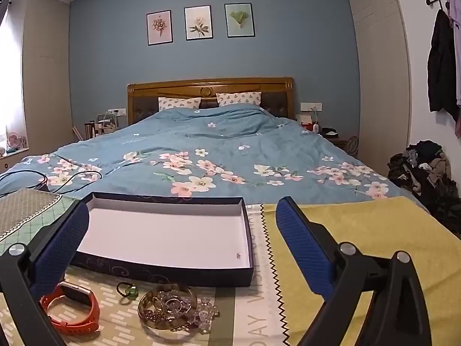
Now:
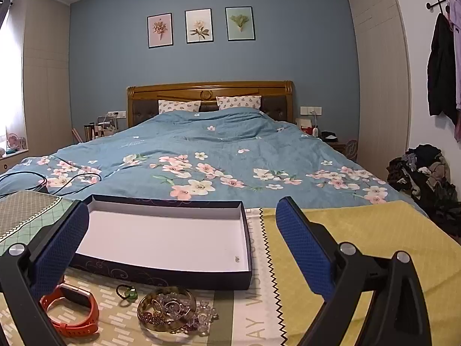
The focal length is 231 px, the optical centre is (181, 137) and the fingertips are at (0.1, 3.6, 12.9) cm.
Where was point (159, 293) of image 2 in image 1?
[160, 290]
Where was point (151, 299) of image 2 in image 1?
[151, 297]
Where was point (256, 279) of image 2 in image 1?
[257, 276]
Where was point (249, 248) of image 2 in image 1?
[250, 245]
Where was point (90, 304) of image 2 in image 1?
[90, 302]
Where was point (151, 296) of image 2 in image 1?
[151, 294]
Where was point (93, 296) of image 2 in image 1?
[93, 295]
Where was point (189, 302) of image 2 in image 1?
[190, 300]
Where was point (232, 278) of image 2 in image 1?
[233, 275]
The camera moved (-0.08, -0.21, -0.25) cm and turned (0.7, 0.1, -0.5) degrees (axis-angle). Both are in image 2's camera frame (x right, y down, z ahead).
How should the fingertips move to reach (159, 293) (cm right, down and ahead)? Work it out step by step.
Match in image 1: (160, 290)
Lens distortion: too large to triangulate
Depth by eye ≈ 21.4 cm
Right of the camera ≈ -2.4 cm
Down from the camera ≈ 17.3 cm
From the fingertips = (right, down, depth) - fingertips = (-2.4, 17.3, 21.4) - (0.1, 3.6, 12.9) = (-2.5, 13.7, 8.5) cm
Between the fingers? no
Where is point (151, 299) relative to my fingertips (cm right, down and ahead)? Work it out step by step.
Match in image 1: (151, 297)
Lens distortion: too large to triangulate
Depth by eye ≈ 20.7 cm
Right of the camera ≈ -3.3 cm
Down from the camera ≈ 17.8 cm
From the fingertips = (right, down, depth) - fingertips = (-3.3, 17.8, 20.7) - (0.1, 3.6, 12.9) = (-3.4, 14.2, 7.8) cm
Between the fingers? no
